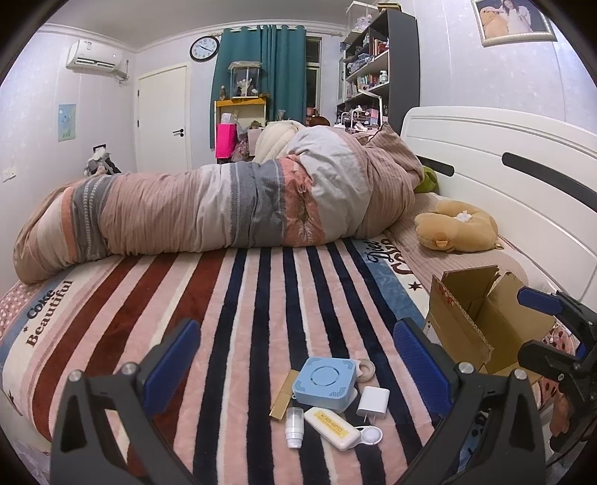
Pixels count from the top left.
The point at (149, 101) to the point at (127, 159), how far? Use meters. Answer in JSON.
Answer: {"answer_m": 0.89}
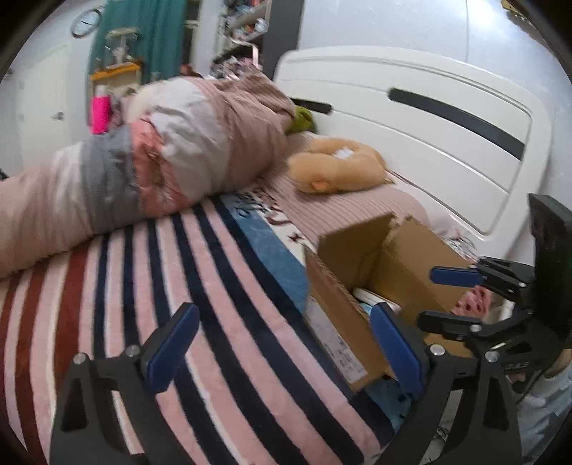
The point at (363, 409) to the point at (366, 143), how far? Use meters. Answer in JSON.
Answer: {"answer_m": 0.86}
